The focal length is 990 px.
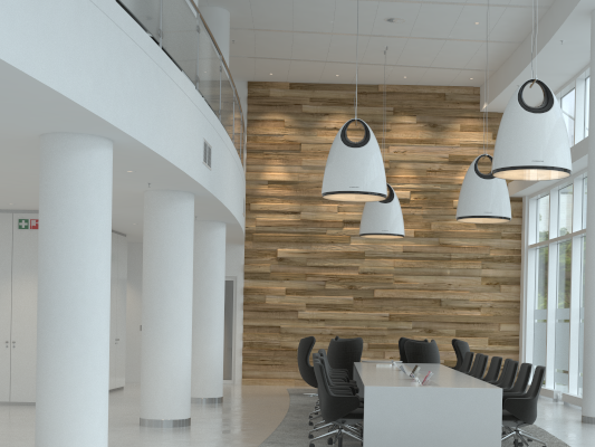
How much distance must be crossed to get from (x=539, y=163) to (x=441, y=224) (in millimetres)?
11508

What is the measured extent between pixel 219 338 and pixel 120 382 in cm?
373

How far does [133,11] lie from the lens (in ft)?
32.0

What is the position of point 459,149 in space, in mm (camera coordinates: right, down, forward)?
(3588, -1640, 22024)

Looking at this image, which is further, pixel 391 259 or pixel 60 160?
pixel 391 259

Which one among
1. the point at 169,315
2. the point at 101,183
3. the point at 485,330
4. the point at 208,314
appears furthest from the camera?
the point at 485,330

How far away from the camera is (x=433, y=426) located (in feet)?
34.3

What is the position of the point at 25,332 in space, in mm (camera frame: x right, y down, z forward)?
(-4306, 1746, 16060)

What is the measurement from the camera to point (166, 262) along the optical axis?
43.1ft

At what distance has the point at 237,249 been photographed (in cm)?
2220

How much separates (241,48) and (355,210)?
14.5 ft

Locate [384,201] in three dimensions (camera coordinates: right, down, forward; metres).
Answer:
(1.65, -0.41, 18.86)

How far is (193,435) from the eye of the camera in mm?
12104

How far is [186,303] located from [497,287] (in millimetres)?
10275

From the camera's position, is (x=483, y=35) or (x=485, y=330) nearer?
(x=483, y=35)

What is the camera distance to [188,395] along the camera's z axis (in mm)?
13178

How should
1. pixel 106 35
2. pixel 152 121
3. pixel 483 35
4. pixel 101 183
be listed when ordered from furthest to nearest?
pixel 483 35
pixel 152 121
pixel 101 183
pixel 106 35

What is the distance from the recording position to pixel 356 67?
68.8 feet

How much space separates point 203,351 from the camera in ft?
55.1

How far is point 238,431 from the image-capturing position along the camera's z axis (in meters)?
12.5

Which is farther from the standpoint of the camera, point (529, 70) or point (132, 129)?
point (529, 70)

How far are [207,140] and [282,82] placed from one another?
31.6ft

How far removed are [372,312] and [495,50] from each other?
20.5 feet
